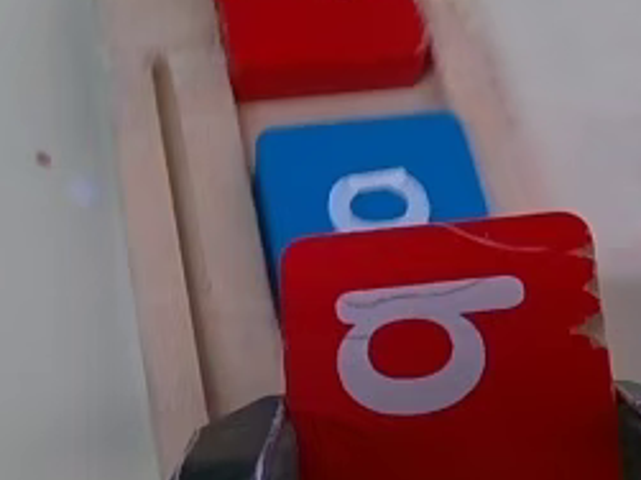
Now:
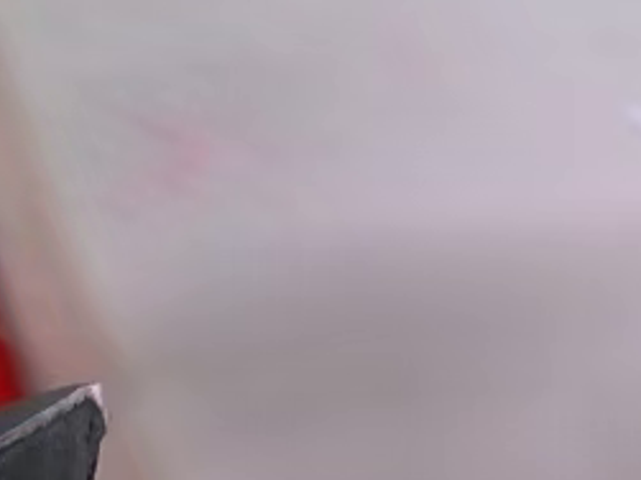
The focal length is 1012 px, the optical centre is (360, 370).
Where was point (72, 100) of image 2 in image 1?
[591, 143]
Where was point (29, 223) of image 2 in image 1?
hidden
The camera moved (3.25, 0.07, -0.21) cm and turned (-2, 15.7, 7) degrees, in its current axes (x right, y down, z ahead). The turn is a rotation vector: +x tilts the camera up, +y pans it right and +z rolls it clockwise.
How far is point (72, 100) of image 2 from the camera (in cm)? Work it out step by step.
Match in image 1: (591, 143)
Lens distortion: small
Corrected for the turn = (591, 143) rotated by (2, -15.7, -7) degrees = (280, 101)
Disparity in x = 280 − 72 = 208 px
Pixels from centre = 280 − 360 = -80 px
Depth = (focal length × move right − pixels from centre × move ahead) / disparity = (1012 × 3.25 − (-80) × (-0.21)) / 208 = (3289 − 16.8) / 208 = 3272.2 / 208 = 15.7 cm
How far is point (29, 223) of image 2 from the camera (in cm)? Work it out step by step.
Match in image 1: hidden, so can't triangulate
Estimated depth ≈ 14.3 cm
